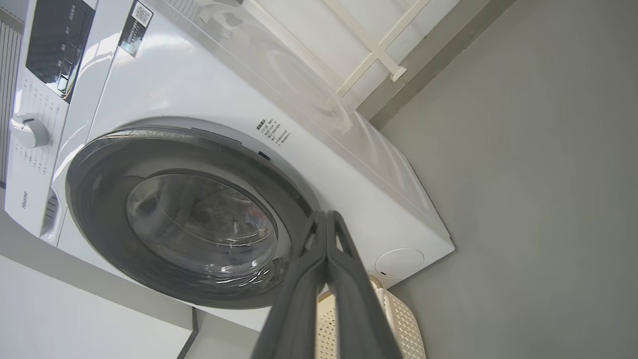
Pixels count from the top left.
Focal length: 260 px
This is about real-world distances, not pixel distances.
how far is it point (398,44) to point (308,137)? ~93 centimetres
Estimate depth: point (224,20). ~42 centimetres
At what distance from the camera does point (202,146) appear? ~33 centimetres
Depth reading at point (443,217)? ~60 centimetres
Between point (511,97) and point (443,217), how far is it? ~37 centimetres
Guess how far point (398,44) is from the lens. ~107 centimetres
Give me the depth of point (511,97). ~64 centimetres
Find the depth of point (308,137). ~37 centimetres
